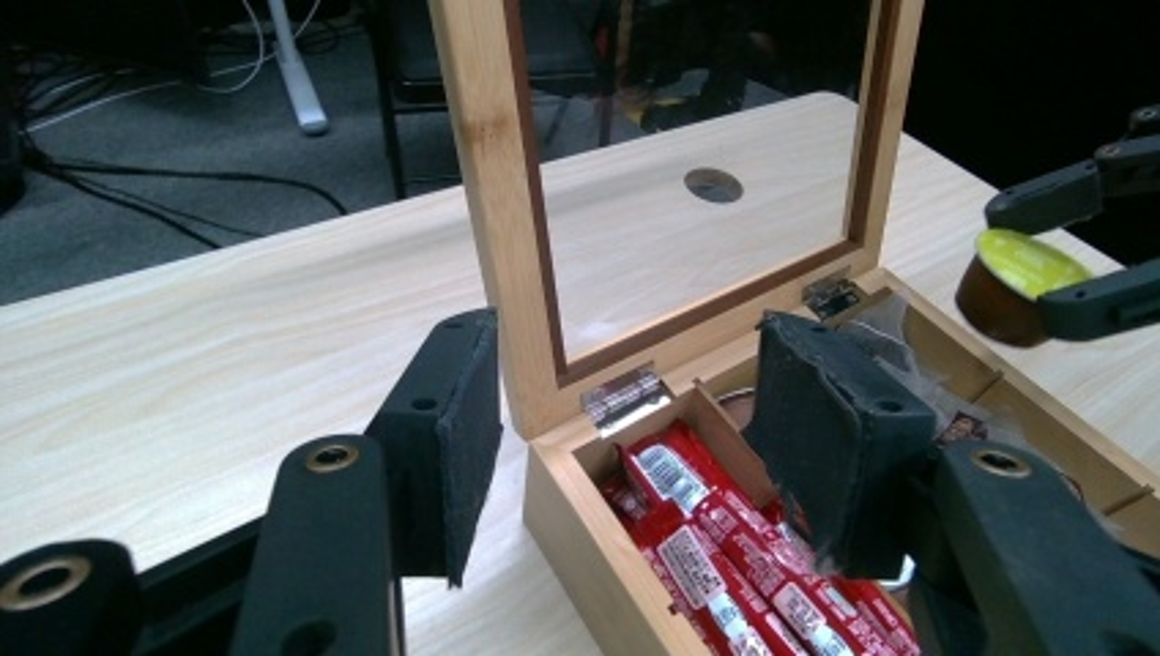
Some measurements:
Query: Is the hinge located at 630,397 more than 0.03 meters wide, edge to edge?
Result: no
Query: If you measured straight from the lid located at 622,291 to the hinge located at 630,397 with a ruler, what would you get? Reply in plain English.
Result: Estimated: 0.046 meters.
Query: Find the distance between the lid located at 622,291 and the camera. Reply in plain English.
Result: 0.244 meters or so.
